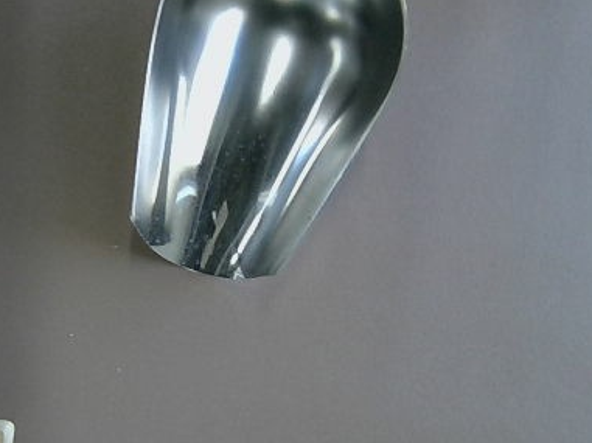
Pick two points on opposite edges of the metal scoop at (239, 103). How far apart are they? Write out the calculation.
Actual size ≈ 9.4 cm
Opposite edges: (145, 90), (371, 122)
Size in the image = √((371 − 145)² + (122 − 90)²) = 228 px
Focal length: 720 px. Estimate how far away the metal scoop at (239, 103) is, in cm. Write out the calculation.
Depth = focal length × actual size / size in the image = 720 × 9.4 / 228 = 29.7 cm
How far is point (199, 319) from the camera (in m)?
0.33
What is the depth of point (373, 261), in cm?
32.8
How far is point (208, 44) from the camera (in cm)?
28.9
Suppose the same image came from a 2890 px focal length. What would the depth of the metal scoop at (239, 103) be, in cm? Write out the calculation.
Depth = focal length × actual size / size in the image = 2890 × 9.4 / 228 = 119.1 cm
